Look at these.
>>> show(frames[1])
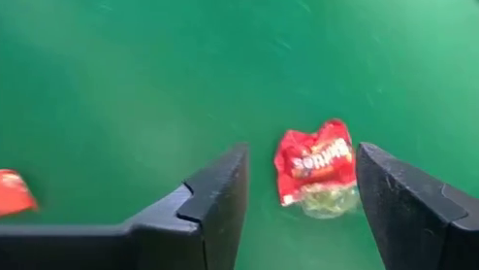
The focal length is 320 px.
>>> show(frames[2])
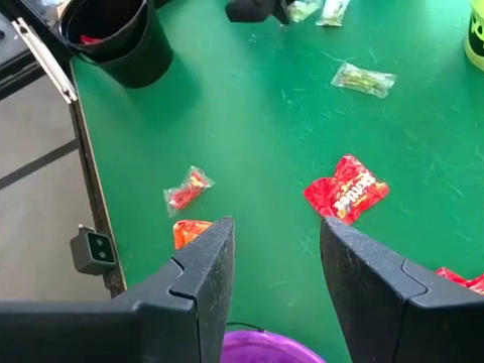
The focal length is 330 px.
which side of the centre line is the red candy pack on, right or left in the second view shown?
Right.
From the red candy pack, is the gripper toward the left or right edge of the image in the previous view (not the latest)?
Left.
